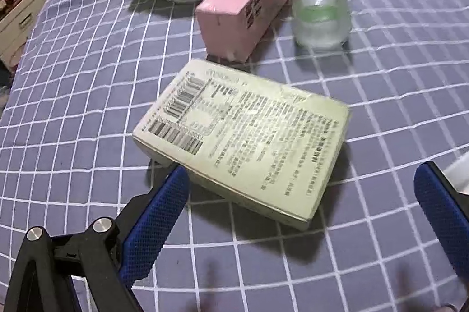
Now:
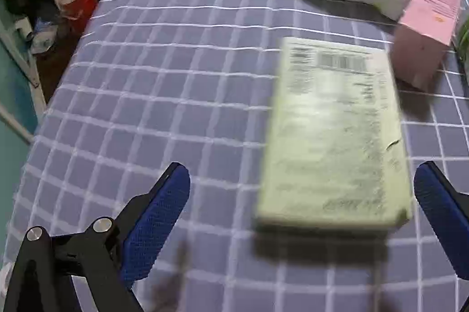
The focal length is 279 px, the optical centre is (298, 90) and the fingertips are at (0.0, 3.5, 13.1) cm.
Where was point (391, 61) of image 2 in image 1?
[205, 44]
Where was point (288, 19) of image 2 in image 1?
[140, 34]
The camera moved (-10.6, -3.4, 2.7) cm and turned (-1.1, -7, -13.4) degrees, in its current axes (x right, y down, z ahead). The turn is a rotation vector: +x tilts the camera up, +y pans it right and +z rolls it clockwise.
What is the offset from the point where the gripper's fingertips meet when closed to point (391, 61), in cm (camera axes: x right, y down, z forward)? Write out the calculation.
Match in image 1: (205, 44)
Lens distortion: small
Without the rotation = (205, 44) rotated by (1.1, 7, 13.4) degrees = (254, 24)
Parallax in x = 254 - 391 = -137 px
Pixels from centre = 254 - 298 = -44 px
Depth = (focal length × move right - pixels from centre × move ahead) / parallax = (279 × (-10.6) - (-44) × 2.7) / (-137) = (-2957.4 - (-118.8)) / (-137) = -2838.6 / (-137) = 20.7 cm
Right of the camera ≈ 7.3 cm
Down from the camera ≈ -2.2 cm
From the fingertips = (right, down, depth) - fingertips = (7.3, -2.2, 20.7) - (0.0, 3.5, 13.1) = (7.3, -5.7, 7.6) cm
Would closing now pinch that exact spot? no
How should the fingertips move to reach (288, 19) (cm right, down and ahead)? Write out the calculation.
Match in image 1: (140, 34)
Lens distortion: too large to triangulate
Estimated depth ≈ 24.0 cm
Right of the camera ≈ -0.8 cm
Down from the camera ≈ -6.3 cm
From the fingertips = (right, down, depth) - fingertips = (-0.8, -6.3, 24.0) - (0.0, 3.5, 13.1) = (-0.8, -9.8, 10.9) cm
Would closing now pinch that exact spot? no
